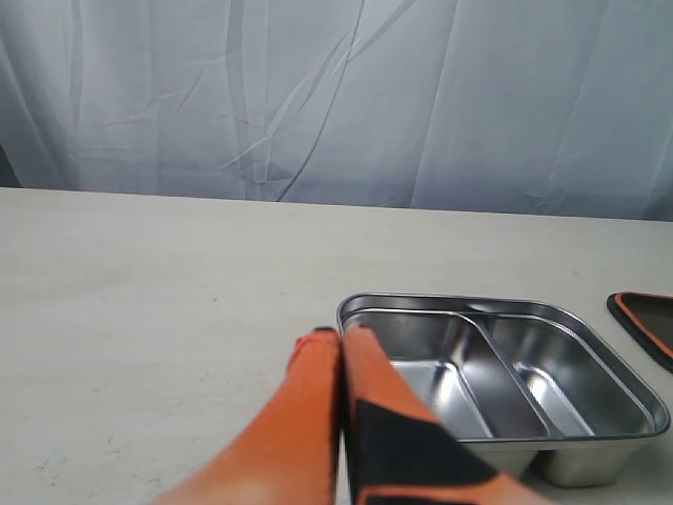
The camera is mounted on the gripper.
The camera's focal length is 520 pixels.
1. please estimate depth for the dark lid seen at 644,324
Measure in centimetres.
57.3 centimetres
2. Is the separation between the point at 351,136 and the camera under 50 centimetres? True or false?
False
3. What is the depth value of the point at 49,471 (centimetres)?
30.5 centimetres
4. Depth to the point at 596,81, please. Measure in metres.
0.815 metres
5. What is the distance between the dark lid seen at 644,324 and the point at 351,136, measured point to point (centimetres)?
45.2 centimetres
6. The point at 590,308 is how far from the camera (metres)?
0.592 metres
